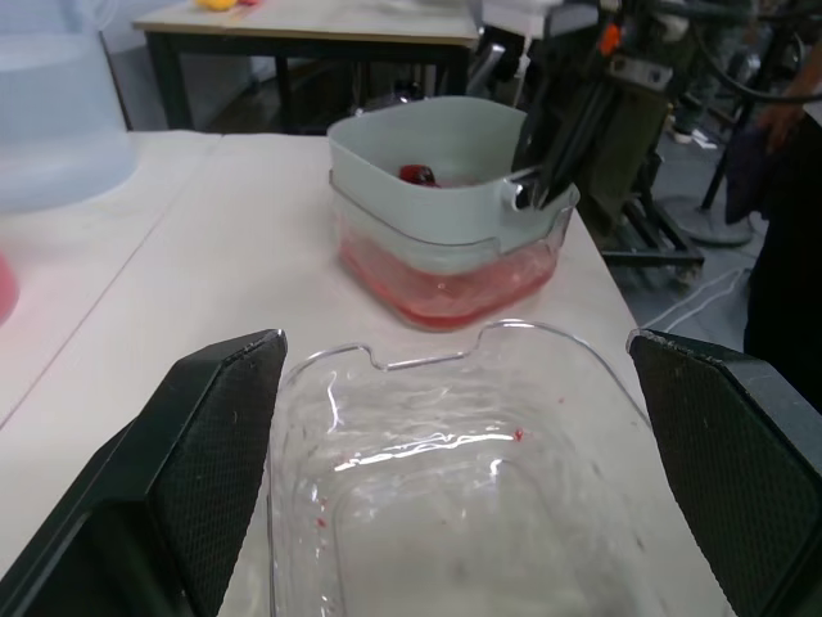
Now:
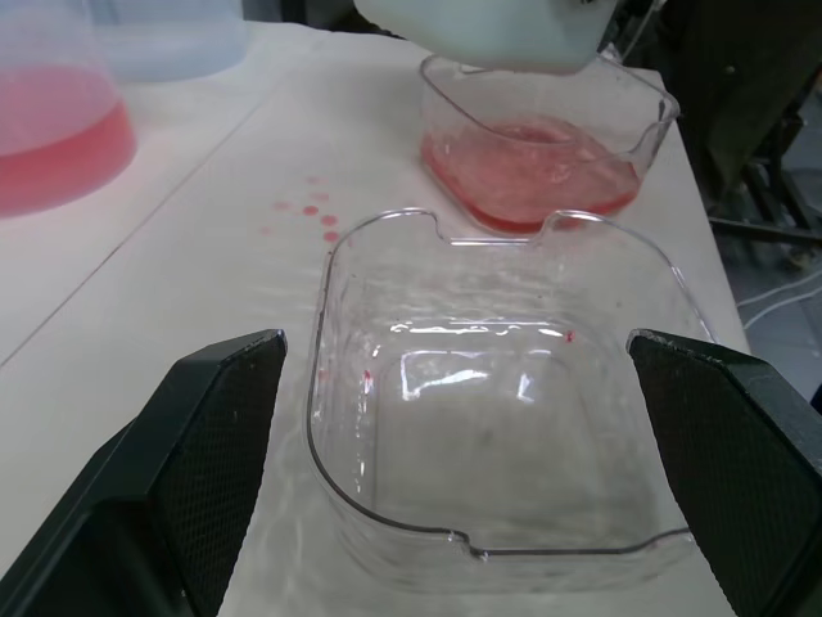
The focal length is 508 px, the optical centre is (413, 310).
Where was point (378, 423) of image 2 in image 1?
[341, 575]
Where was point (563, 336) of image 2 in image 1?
[512, 437]
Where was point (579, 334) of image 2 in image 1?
[528, 430]
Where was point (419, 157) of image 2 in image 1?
[338, 258]
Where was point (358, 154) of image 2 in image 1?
[271, 265]
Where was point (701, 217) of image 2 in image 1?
[610, 283]
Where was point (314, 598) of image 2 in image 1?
out of view
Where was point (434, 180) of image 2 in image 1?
[353, 282]
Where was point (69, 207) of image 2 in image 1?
out of view
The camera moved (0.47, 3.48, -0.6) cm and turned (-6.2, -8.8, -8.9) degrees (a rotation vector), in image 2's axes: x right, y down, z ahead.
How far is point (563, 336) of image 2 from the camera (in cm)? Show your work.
In image 1: (512, 437)
Lens distortion: small
Corrected for the turn = (512, 437) rotated by (6.2, 8.8, 8.9) degrees = (575, 404)
Parallax in y = 404 - 336 = 68 px
Pixels from centre = 404 - 310 = 94 px
Depth = (focal length × move down - pixels from centre × move ahead) / parallax = (508 × 3.48 - 94 × (-0.6)) / 68 = (1767.84 - (-56.4)) / 68 = 1824.24 / 68 = 26.8 cm
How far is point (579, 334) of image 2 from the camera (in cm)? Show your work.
In image 1: (528, 430)
Lens distortion: small
Corrected for the turn = (528, 430) rotated by (6.2, 8.8, 8.9) degrees = (593, 400)
Parallax in y = 400 - 334 = 66 px
Pixels from centre = 400 - 310 = 90 px
Depth = (focal length × move down - pixels from centre × move ahead) / parallax = (508 × 3.48 - 90 × (-0.6)) / 66 = (1767.84 - (-54)) / 66 = 1821.84 / 66 = 27.6 cm
